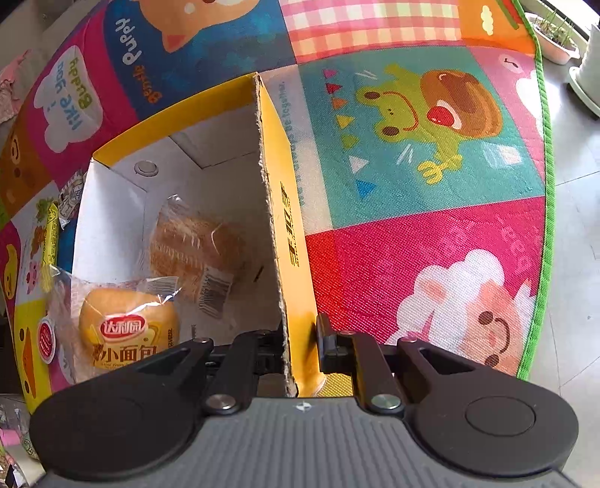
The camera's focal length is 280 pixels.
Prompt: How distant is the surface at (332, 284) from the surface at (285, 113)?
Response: Roughly 6.3 inches in a straight line.

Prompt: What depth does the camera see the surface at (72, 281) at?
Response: Estimated at 5.4 inches.

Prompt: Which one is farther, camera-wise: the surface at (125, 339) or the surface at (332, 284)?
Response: The surface at (332, 284) is farther.

